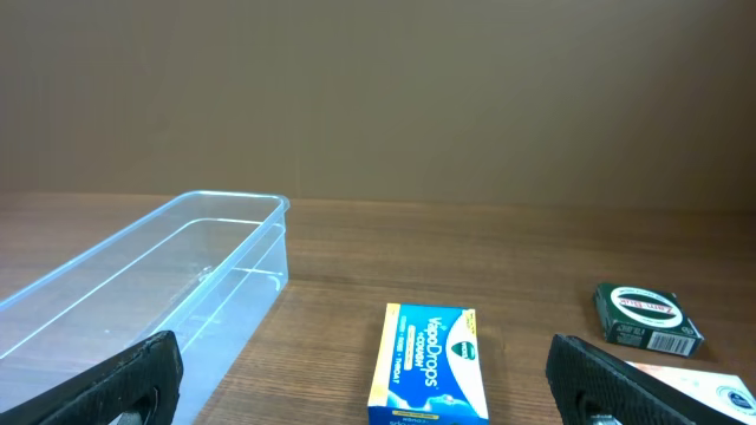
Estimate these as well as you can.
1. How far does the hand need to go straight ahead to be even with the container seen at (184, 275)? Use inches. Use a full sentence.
For the fingertips to be even with the container seen at (184, 275), the arm must advance 11.3 in.
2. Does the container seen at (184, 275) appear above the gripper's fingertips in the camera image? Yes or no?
Yes.
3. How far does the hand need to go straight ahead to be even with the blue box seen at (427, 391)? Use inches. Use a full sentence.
For the fingertips to be even with the blue box seen at (427, 391), the arm must advance 4.7 in.
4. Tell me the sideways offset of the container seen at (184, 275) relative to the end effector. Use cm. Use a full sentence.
Lining my fingers up with the container seen at (184, 275) takes a sideways move of 21.6 cm to the left.
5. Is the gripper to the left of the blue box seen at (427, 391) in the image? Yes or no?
yes
